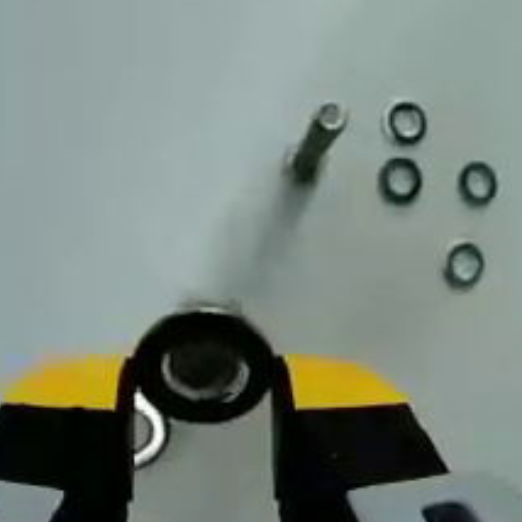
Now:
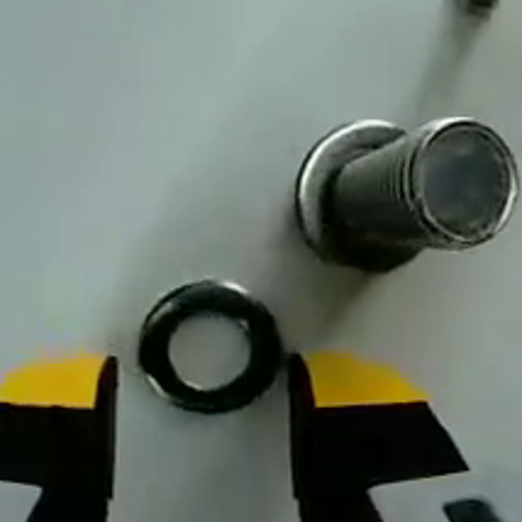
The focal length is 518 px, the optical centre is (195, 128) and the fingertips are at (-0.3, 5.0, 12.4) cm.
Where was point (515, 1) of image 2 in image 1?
[342, 164]
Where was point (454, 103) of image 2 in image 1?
[287, 263]
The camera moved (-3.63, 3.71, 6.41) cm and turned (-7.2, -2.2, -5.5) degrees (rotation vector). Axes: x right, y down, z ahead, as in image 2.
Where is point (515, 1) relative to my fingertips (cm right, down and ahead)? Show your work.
Same point in image 1: (342, 164)
Lens distortion: too large to triangulate
Estimated depth ≈ 14.3 cm
Right of the camera ≈ 10.5 cm
Down from the camera ≈ -4.2 cm
From the fingertips = (right, down, depth) - fingertips = (10.5, -4.2, 14.3) - (-0.3, 5.0, 12.4) = (10.8, -9.2, 1.9) cm
Would the fingertips close on that exact spot? no
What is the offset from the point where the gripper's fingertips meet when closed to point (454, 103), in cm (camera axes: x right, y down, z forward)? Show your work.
Same point in image 1: (287, 263)
Lens distortion: too large to triangulate
Estimated depth ≈ 13.9 cm
Right of the camera ≈ 7.6 cm
Down from the camera ≈ -0.7 cm
From the fingertips = (right, down, depth) - fingertips = (7.6, -0.7, 13.9) - (-0.3, 5.0, 12.4) = (7.9, -5.7, 1.5) cm
Would the fingertips close on that exact spot? no
